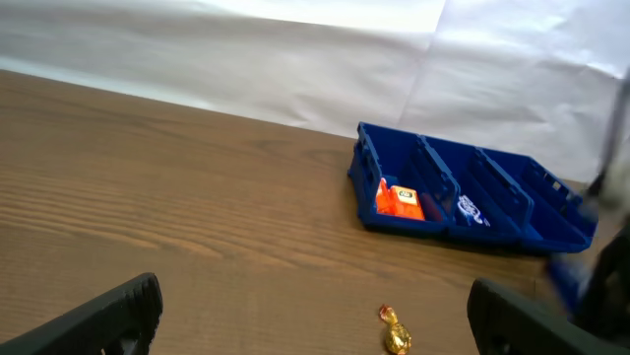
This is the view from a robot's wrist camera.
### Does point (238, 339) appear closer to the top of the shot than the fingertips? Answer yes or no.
No.

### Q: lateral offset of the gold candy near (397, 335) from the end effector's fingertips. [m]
Estimate: 0.068 m right.

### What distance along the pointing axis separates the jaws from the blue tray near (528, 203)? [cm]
27.8 cm along the approach axis.

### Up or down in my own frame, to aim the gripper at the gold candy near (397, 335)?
The gripper should go down.

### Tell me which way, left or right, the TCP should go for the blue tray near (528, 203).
Right, no doubt.

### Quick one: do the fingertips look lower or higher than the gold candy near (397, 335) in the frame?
The fingertips are higher in the frame.

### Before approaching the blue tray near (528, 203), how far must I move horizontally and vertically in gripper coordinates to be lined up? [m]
It's 0.251 m right and 0.126 m down in the gripper's frame.

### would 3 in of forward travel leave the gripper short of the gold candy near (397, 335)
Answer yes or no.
Yes.

